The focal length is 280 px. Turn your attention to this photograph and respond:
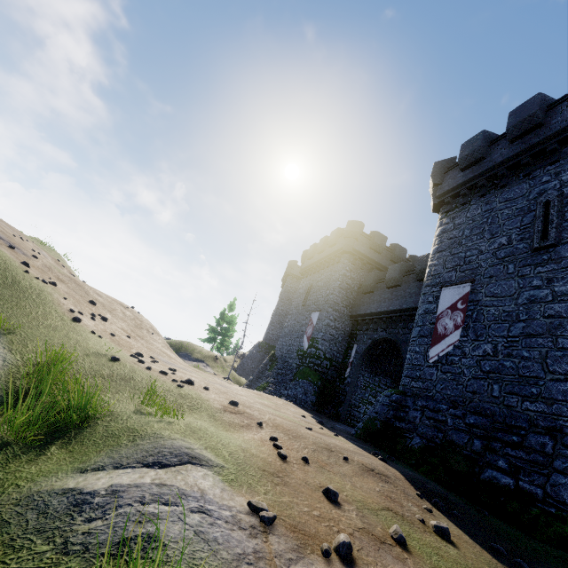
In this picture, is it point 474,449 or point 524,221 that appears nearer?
point 474,449

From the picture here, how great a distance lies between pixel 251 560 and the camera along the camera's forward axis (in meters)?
2.81

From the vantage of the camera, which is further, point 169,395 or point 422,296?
point 422,296

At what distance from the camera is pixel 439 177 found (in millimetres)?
17656

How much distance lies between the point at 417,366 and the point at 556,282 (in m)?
6.25

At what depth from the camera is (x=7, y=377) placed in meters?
5.26

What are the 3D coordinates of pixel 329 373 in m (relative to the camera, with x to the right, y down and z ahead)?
(3.83, 7.48, 23.81)

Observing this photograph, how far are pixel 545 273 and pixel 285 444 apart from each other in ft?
36.0

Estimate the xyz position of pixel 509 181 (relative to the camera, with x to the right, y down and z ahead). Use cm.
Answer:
(1080, -490, 1358)

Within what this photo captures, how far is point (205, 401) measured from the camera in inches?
294

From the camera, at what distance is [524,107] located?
13461 millimetres

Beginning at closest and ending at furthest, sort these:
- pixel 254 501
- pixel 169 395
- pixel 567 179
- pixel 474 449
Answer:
pixel 254 501 → pixel 169 395 → pixel 474 449 → pixel 567 179

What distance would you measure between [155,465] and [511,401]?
36.0ft

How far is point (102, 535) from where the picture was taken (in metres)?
2.63

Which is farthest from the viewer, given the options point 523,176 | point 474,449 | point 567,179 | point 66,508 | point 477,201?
point 477,201

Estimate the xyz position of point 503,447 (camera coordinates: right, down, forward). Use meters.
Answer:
(6.85, 5.10, 8.85)

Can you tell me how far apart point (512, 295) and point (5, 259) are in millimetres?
18704

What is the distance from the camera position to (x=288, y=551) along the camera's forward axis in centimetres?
315

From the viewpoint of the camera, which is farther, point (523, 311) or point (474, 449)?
point (523, 311)

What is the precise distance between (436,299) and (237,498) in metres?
13.7

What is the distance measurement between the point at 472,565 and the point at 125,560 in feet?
17.6

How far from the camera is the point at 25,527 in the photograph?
2.80 meters

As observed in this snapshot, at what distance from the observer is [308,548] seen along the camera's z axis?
10.9ft
